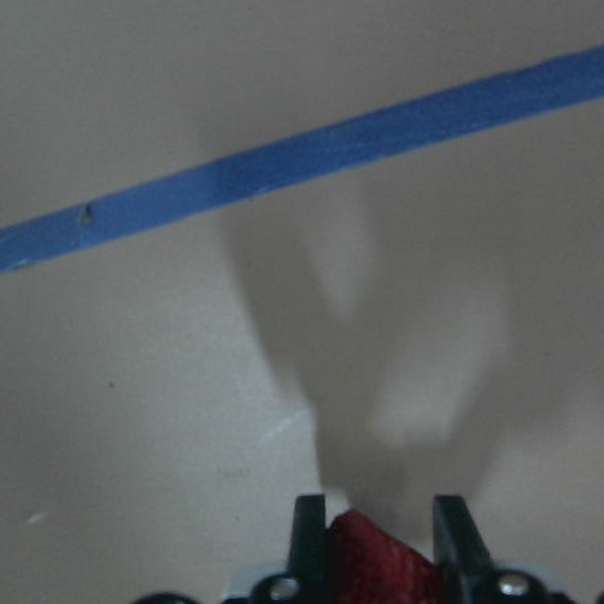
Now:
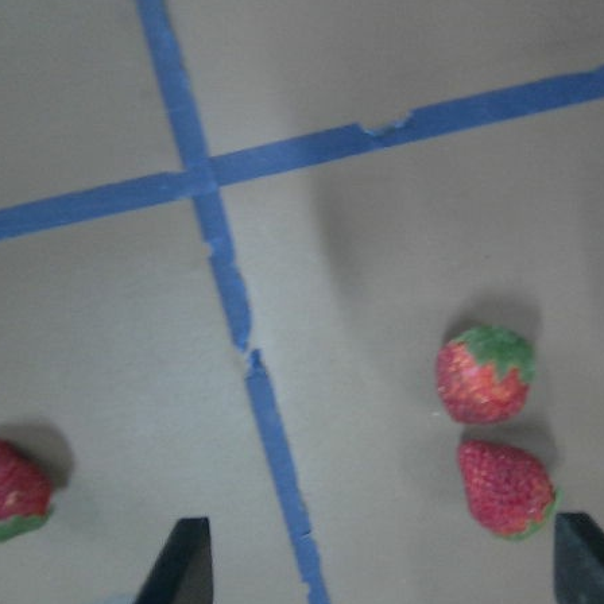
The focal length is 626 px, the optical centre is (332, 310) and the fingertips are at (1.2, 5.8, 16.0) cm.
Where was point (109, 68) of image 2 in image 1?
out of view
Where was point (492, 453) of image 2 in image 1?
out of view
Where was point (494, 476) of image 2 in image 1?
out of view
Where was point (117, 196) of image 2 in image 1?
[578, 73]
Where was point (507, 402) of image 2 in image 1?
out of view
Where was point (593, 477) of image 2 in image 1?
out of view
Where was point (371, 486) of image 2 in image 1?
out of view
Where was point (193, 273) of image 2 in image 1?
out of view
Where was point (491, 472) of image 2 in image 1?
out of view
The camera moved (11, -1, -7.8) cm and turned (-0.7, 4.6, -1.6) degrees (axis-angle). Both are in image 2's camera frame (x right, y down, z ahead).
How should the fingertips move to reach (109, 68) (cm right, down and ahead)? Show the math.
Match in image 1: out of view, so can't triangulate
Estimated depth ≈ 19.2 cm
Right of the camera = (x - centre x) · depth / focal length = (109 - 332) · 19.2 / 626 = -6.8 cm
Down from the camera = (y - centre y) · depth / focal length = (68 - 310) · 19.2 / 626 = -7.4 cm
From the fingertips = (right, down, depth) - fingertips = (-6.8, -7.4, 19.2) - (1.2, 5.8, 16.0) = (-8.0, -13.2, 3.2) cm
Between the fingers? no
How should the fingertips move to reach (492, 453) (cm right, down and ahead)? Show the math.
Match in image 1: out of view, so can't triangulate
Estimated depth ≈ 22.7 cm
Right of the camera = (x - centre x) · depth / focal length = (492 - 332) · 22.7 / 626 = 5.8 cm
Down from the camera = (y - centre y) · depth / focal length = (453 - 310) · 22.7 / 626 = 5.2 cm
From the fingertips = (right, down, depth) - fingertips = (5.8, 5.2, 22.7) - (1.2, 5.8, 16.0) = (4.6, -0.6, 6.7) cm
Between the fingers? no
